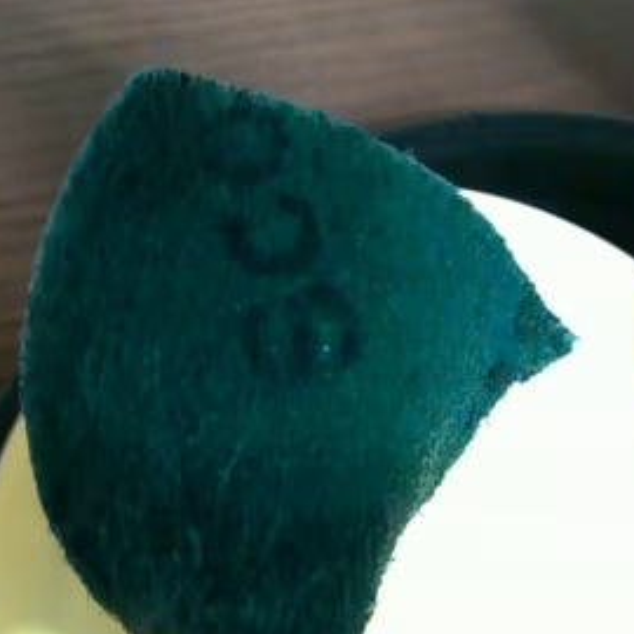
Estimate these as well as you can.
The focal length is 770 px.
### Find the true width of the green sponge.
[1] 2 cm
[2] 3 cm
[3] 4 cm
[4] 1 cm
3

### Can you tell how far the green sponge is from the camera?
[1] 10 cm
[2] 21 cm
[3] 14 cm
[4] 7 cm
4

